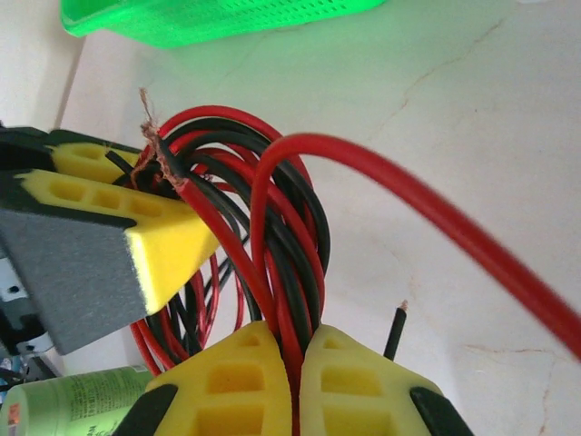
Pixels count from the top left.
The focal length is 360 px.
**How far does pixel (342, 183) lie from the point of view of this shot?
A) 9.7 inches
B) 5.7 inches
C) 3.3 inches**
A)

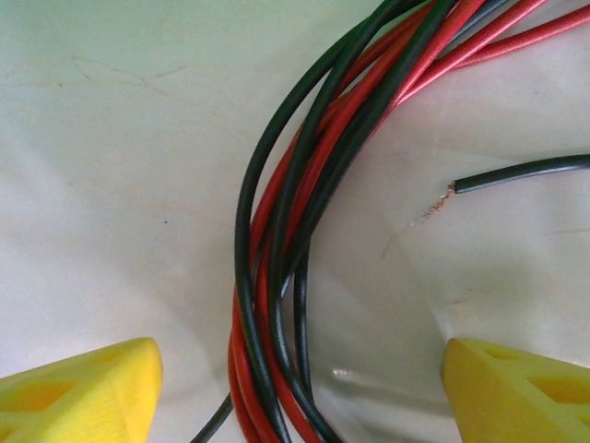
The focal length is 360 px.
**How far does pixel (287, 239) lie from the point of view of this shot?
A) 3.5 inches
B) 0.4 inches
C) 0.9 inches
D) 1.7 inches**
A)

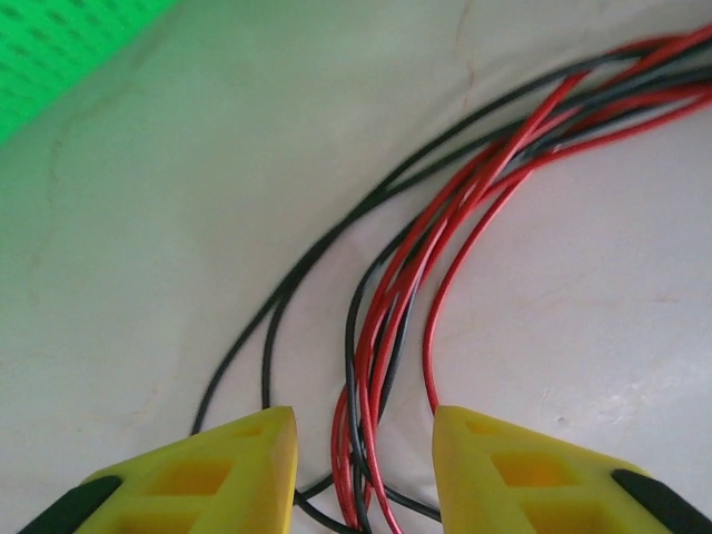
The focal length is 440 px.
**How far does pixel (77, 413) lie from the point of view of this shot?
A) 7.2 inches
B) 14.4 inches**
A)

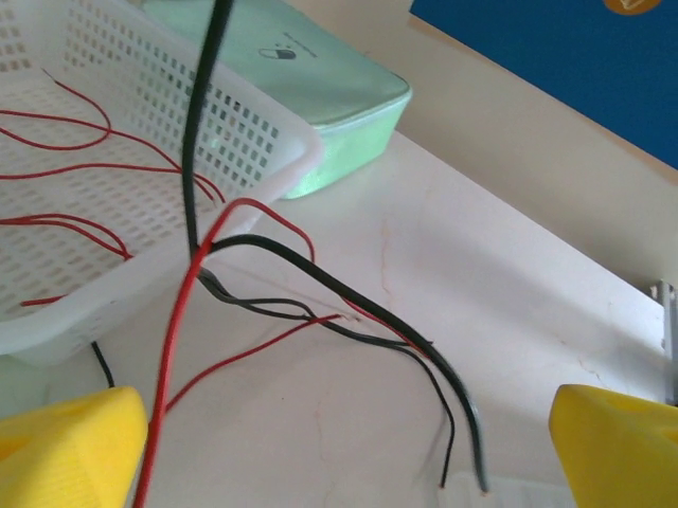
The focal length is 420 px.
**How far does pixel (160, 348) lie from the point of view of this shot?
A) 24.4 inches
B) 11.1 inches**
B)

